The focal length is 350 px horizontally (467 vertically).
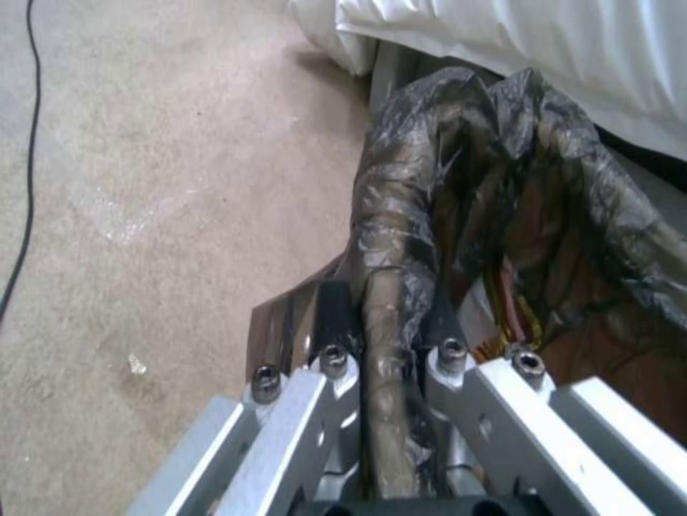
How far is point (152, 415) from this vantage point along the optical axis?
45.2 centimetres

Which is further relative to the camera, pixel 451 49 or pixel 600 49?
pixel 451 49

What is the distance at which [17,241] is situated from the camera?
0.52m

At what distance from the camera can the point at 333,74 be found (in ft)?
2.99

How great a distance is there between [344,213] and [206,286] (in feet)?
0.91

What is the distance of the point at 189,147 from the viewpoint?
0.69 m

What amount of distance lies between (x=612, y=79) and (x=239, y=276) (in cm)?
62.9

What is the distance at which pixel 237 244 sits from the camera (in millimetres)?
605

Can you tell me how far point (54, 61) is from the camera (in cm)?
71.2

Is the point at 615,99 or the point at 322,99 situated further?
the point at 322,99

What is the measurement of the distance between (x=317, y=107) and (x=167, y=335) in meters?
0.52

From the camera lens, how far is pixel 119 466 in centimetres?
41.9

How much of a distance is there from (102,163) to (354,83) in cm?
58.5

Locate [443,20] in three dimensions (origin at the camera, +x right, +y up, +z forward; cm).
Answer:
(17.8, 31.6, 61.4)

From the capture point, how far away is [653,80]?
0.50 metres

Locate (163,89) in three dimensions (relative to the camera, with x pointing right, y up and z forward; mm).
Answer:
(-387, 276, 755)

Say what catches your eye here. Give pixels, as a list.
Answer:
- liner (544, 216)
